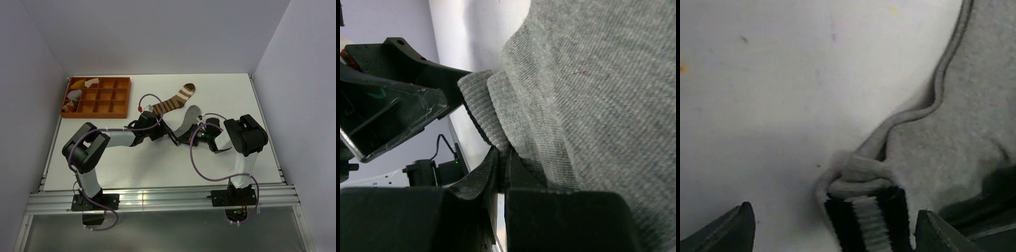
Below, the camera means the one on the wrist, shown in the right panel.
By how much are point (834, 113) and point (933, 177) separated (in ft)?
0.20

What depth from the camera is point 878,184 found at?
0.17 m

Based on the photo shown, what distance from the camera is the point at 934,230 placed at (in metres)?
0.12

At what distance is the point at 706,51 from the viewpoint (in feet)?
0.44

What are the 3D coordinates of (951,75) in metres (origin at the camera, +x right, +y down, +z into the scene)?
(0.048, -0.023, 0.205)

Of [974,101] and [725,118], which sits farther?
[974,101]

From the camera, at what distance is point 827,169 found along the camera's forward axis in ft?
0.57

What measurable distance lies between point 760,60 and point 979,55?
0.382 ft

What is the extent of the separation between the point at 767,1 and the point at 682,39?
0.101 ft

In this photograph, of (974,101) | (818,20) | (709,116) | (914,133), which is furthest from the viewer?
(974,101)

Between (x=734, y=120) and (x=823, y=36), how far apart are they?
4.5cm

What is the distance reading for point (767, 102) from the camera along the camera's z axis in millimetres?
151

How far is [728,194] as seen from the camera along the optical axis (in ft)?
0.48

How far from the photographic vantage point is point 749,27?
0.465 ft

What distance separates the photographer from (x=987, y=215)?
0.21 metres

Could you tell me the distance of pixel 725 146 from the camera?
0.470 feet

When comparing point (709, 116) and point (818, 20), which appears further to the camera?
point (818, 20)

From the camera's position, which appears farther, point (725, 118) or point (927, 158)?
point (927, 158)

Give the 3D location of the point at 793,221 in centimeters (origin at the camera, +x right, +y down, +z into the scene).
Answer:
(-2.1, 3.7, 16.8)

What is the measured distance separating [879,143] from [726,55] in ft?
0.25

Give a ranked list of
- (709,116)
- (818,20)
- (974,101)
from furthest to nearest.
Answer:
1. (974,101)
2. (818,20)
3. (709,116)

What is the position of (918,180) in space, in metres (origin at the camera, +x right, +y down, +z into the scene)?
(0.032, 0.025, 0.197)
